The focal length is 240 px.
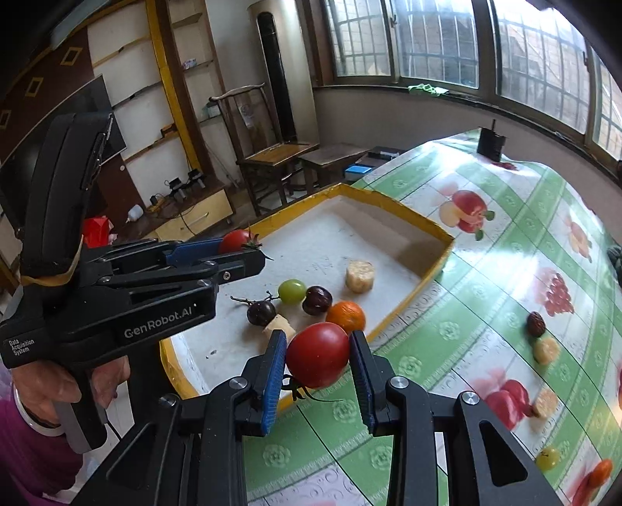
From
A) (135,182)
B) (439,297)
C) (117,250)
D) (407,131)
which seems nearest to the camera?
(117,250)

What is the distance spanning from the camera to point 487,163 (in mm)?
314

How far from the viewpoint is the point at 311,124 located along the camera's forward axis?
1.626 m

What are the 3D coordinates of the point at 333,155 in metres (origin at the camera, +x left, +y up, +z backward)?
(-0.120, 0.693, -1.254)

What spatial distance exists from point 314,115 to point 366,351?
2.002 m

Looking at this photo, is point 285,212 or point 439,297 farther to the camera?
point 285,212

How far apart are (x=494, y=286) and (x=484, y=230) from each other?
3.75 inches

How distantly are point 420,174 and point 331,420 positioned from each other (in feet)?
1.191

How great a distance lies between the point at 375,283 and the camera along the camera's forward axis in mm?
250

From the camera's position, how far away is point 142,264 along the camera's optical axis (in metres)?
0.139

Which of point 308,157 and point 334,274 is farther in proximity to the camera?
point 308,157

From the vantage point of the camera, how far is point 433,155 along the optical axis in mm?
351

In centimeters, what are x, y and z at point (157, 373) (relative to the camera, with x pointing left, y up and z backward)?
(16.9, -10.5, -20.4)

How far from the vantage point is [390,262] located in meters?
0.265

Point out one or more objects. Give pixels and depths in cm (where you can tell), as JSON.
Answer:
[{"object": "orange", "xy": [600, 471]}, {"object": "dark date", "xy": [535, 324]}, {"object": "green fruit-print tablecloth", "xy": [485, 295], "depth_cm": 21.8}, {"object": "green grape", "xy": [547, 458]}]

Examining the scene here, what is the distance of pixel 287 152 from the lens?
1383 mm

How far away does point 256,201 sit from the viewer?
1711 mm

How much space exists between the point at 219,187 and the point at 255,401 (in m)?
1.735
